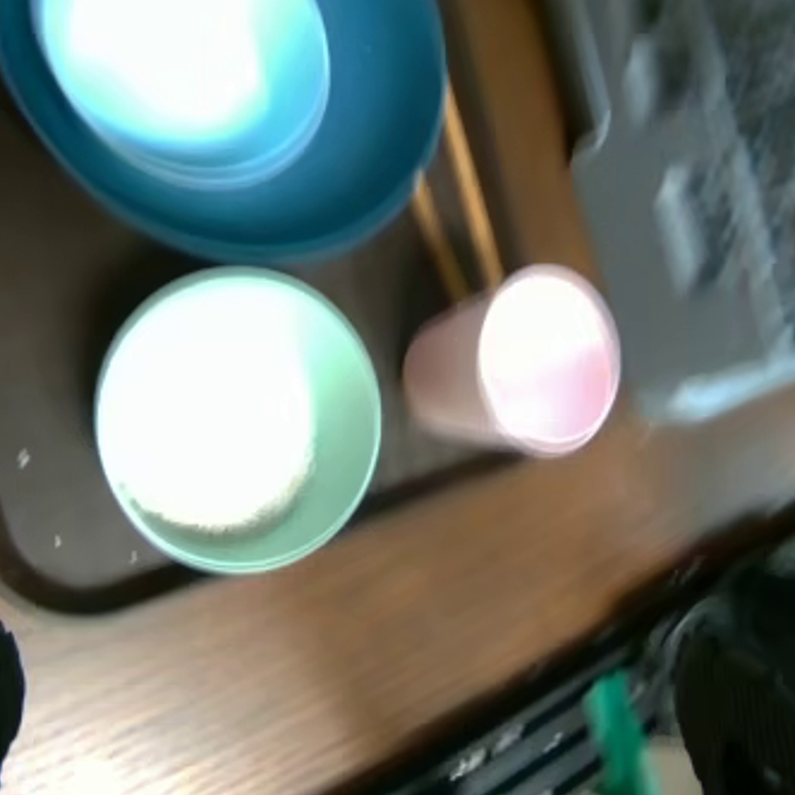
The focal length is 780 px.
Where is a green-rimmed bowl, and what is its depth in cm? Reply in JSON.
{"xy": [240, 417], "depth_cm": 34.8}
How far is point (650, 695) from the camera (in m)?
0.45
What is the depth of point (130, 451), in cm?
31.1
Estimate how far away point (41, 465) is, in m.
0.32
